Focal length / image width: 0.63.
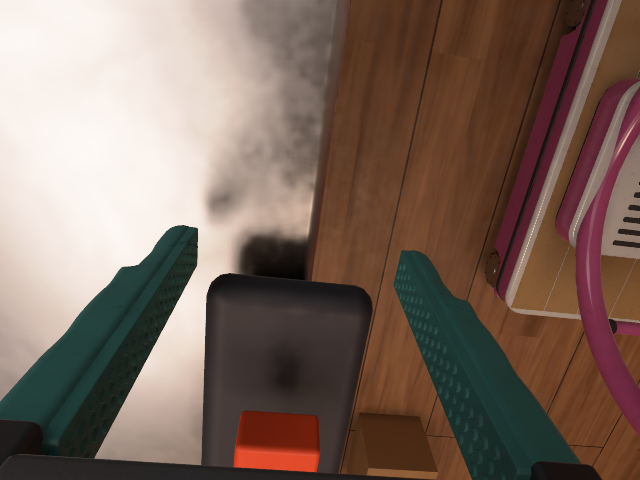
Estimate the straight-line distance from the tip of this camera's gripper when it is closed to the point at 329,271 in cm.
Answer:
106.5

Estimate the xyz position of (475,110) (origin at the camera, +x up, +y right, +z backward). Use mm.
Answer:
(334, 401, -1063)

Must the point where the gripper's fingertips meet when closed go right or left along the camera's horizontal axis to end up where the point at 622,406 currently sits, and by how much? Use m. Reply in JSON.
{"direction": "right", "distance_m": 0.558}

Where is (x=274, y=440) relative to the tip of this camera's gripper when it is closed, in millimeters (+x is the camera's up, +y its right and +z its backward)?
(-64, -8, 22)

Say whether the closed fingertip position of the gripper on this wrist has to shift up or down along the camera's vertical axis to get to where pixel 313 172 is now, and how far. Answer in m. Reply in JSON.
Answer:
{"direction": "up", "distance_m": 0.036}

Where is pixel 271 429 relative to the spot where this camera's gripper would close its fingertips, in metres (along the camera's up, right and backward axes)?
(-0.062, -0.009, 0.018)

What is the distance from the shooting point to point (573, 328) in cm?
134.5

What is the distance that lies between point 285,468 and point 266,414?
20mm

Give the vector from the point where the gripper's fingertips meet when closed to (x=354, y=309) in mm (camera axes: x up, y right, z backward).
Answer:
(-21, 22, 1)

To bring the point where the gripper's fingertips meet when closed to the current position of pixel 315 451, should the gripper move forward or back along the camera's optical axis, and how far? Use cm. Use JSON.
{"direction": "back", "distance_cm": 2.4}

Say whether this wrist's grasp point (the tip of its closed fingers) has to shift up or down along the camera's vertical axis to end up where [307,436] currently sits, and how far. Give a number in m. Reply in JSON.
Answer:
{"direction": "down", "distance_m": 0.064}

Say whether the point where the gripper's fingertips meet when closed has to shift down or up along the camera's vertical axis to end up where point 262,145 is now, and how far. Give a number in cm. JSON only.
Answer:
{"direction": "up", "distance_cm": 4.7}

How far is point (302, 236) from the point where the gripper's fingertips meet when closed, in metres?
0.023

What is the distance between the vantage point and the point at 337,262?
1.218m

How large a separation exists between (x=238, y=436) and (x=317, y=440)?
2.8cm

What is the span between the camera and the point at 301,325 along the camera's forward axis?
0.551 feet

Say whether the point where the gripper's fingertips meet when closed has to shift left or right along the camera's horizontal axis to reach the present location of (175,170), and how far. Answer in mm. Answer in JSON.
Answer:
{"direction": "left", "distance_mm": 53}

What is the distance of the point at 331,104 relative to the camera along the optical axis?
0.169 meters

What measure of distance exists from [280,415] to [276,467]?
18 mm

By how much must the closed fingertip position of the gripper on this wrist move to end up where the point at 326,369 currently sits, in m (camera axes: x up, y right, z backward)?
(-0.049, 0.011, -0.009)
